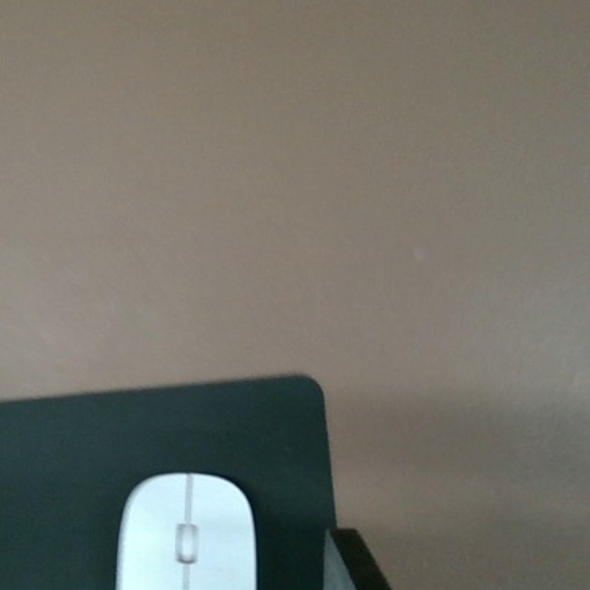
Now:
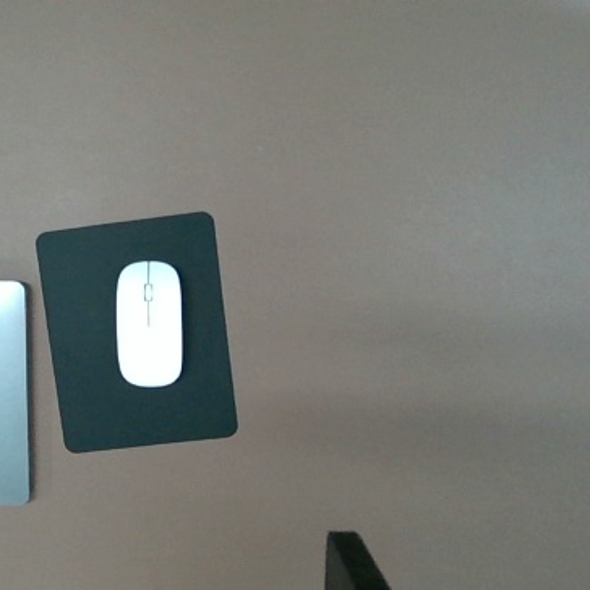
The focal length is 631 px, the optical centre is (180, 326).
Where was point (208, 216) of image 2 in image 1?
[312, 383]
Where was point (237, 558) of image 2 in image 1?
out of view
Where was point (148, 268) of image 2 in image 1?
[188, 489]
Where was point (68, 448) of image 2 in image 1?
out of view
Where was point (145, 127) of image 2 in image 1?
[193, 209]
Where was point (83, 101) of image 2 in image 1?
[80, 161]
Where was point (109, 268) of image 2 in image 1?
[111, 480]
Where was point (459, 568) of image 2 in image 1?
out of view
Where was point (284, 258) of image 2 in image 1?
[470, 475]
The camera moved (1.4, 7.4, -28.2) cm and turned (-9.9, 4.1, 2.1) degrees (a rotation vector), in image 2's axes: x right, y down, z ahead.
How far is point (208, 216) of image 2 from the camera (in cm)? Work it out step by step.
Same point in image 1: (312, 383)
Lens distortion: small
Without the rotation = (312, 383) rotated by (9.9, -4.1, -2.1) degrees = (265, 270)
Disparity in x = 265 - 208 = 57 px
Pixels from centre = 265 - 180 = 85 px
Depth = (focal length * move right - pixels from centre * move ahead) / disparity = (631 * 1.4 - 85 * (-28.2)) / 57 = (883.4 - (-2397)) / 57 = 3280.4 / 57 = 57.6 cm
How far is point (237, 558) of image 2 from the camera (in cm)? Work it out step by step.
Same point in image 1: out of view, so can't triangulate
Estimated depth ≈ 59.8 cm
